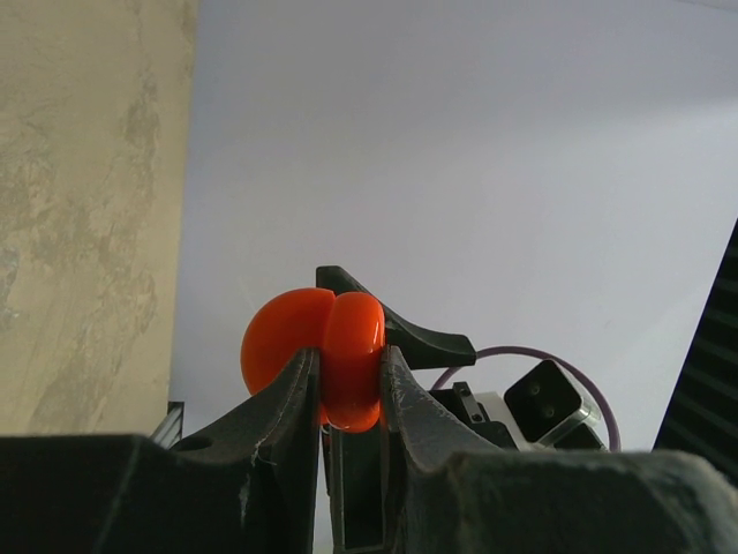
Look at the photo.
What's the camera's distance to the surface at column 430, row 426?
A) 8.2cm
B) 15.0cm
A) 8.2cm
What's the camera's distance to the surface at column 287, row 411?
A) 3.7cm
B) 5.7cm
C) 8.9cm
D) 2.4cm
C) 8.9cm
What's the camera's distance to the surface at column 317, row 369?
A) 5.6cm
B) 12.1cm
B) 12.1cm
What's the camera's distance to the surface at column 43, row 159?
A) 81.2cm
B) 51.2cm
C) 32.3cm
C) 32.3cm
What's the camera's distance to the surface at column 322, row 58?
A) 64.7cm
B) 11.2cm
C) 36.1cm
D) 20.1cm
A) 64.7cm
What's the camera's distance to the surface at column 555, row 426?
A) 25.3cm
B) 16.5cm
A) 25.3cm
